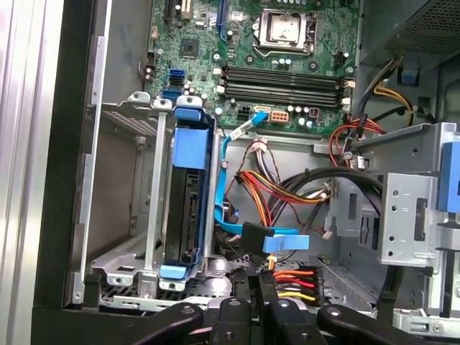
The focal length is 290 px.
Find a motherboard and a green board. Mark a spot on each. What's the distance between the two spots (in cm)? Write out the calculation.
Motherboard: at (277, 57), depth ≈ 33.8 cm
Green board: at (192, 39), depth ≈ 33.7 cm
Gap across the image ≈ 10.3 cm
Depth gap = 33.8 - 33.7 = 0.1 cm
Straight-line distance = √(gap across the image² + depth gap²) = √(10.3² + 0.1²) = 10.3 cm
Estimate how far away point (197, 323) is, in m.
0.105
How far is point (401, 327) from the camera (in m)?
0.183
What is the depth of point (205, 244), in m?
0.204
